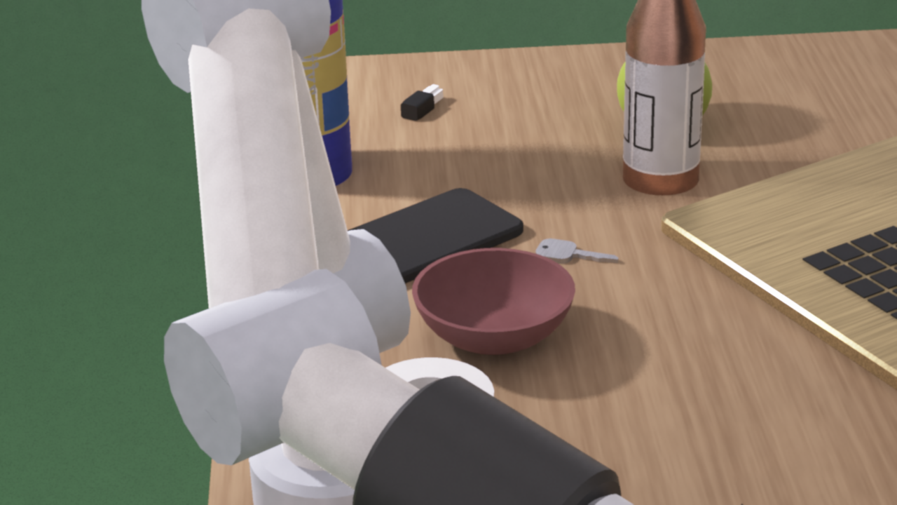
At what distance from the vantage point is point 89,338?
228.5 centimetres

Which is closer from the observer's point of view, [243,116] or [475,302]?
[243,116]

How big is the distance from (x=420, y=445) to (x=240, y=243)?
129mm

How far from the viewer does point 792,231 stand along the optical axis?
1.136 meters

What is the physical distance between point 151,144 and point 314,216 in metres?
1.950

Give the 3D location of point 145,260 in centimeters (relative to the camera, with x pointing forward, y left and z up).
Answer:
(245.0, 40.3, -1.1)

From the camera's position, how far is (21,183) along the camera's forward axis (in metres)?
2.654

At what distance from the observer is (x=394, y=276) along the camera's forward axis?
2.840ft

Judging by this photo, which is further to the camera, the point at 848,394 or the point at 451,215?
the point at 451,215

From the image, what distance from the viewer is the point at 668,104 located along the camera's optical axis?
1173mm

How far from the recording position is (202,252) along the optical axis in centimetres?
246.6

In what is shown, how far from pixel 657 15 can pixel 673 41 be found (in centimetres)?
1.9

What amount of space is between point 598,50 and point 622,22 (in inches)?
67.96

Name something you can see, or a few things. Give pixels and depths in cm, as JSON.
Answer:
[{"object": "key", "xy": [570, 251], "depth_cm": 113.8}, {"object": "plug", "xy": [420, 103], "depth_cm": 130.9}]

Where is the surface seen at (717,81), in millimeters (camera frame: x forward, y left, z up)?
(1359, -198, 126)

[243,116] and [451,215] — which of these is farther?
[451,215]

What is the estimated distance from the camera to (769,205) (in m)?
1.166

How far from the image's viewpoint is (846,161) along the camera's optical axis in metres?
1.215
